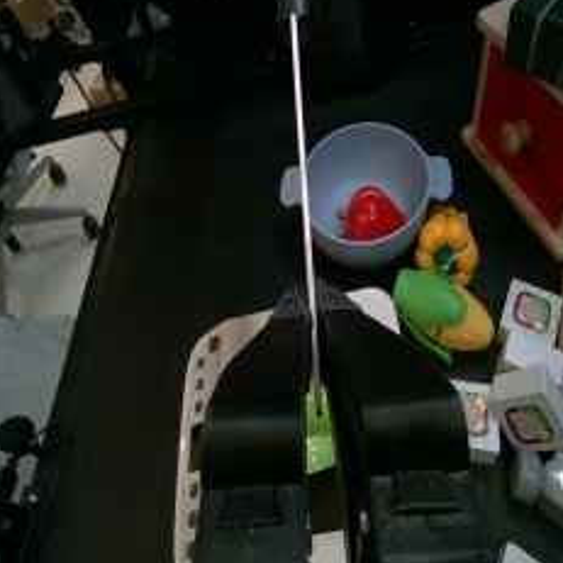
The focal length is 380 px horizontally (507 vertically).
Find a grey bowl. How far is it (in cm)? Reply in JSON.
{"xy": [354, 157], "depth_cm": 38.6}
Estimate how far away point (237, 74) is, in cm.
55.6
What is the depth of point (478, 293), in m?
0.324
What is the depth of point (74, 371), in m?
0.356
